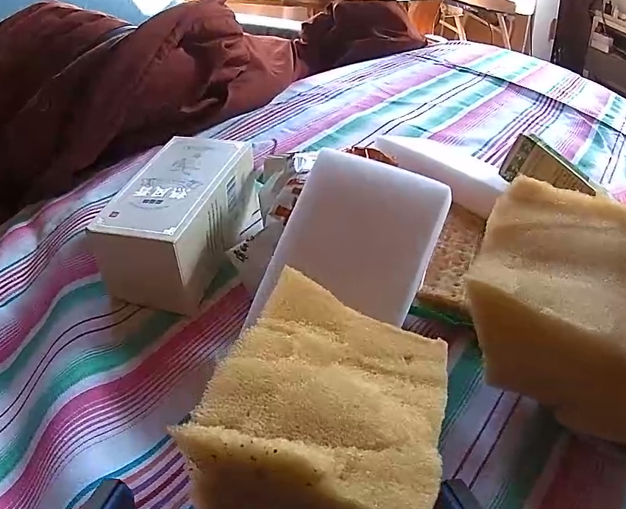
1. Not the pixel distance, the real one: how far is point [29, 379] from point [268, 107]?
314 millimeters
2. Camera-to-white foam block @ [357, 227] range?
184 millimeters
